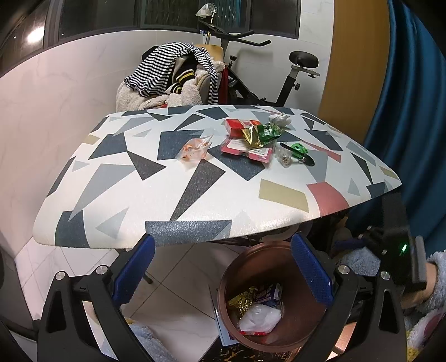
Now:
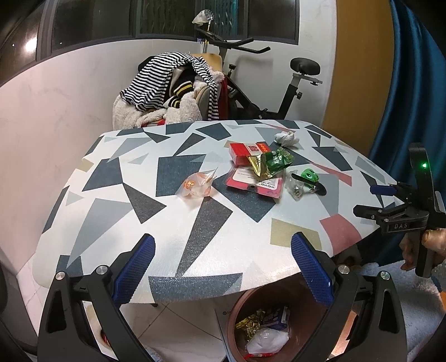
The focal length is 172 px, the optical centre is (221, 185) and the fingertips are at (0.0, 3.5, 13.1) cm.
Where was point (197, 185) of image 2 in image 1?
[195, 148]
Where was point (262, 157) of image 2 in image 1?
[254, 128]
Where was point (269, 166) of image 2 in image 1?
[260, 138]
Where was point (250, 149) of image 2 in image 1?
[243, 123]
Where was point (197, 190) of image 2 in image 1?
[195, 152]
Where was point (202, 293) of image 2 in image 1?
[193, 237]
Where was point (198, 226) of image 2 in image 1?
[194, 181]
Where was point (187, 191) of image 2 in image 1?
[185, 152]
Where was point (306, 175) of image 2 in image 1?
[294, 147]
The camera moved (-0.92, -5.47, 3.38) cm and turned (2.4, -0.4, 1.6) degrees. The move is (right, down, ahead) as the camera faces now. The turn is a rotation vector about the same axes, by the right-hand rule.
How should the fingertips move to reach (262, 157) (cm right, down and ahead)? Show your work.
Same point in image 1: (254, 128)
Lens distortion: too large to triangulate
Depth ≈ 32.1 cm
Right of the camera ≈ 7.8 cm
Down from the camera ≈ -5.4 cm
Offset = (right, down, depth) - fingertips = (7.8, -5.4, 32.1) - (0.0, 3.5, 13.1) = (7.8, -8.9, 19.0) cm
Is that point where the fingertips would close? no
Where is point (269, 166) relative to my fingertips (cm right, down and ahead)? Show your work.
Same point in image 1: (260, 138)
Lens distortion: too large to triangulate
Depth ≈ 32.9 cm
Right of the camera ≈ 9.5 cm
Down from the camera ≈ -3.6 cm
Offset = (right, down, depth) - fingertips = (9.5, -3.6, 32.9) - (0.0, 3.5, 13.1) = (9.5, -7.1, 19.8) cm
Is that point where the fingertips would close? no
